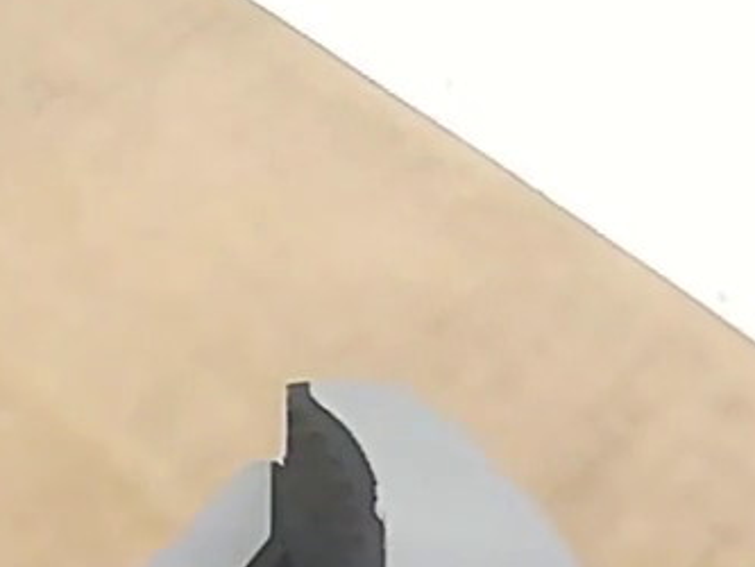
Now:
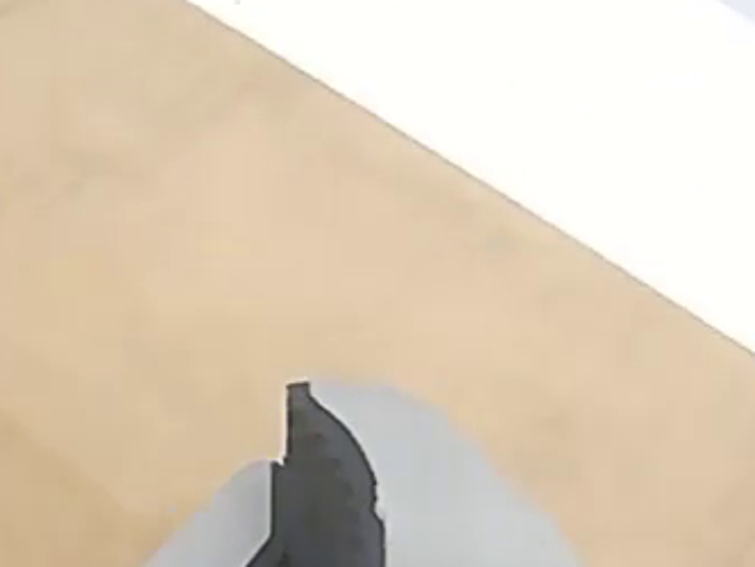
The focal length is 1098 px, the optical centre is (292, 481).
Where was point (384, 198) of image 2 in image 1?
[326, 114]
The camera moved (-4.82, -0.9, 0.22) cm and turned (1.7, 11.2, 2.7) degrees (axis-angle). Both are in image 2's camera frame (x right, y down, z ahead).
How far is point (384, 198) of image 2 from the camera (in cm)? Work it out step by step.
Same point in image 1: (326, 114)
Lens distortion: small
Without the rotation = (326, 114) rotated by (-1.7, -11.2, -2.7) degrees = (94, 149)
Shift in x = 94 - 384 = -290 px
Pixels from centre = 94 - 292 = -198 px
Depth = (focal length * move right - pixels from centre * move ahead) / shift = (1098 * (-4.82) - (-198) * 0.22) / (-290) = (-5292.36 - (-43.56)) / (-290) = -5248.8 / (-290) = 18.1 cm
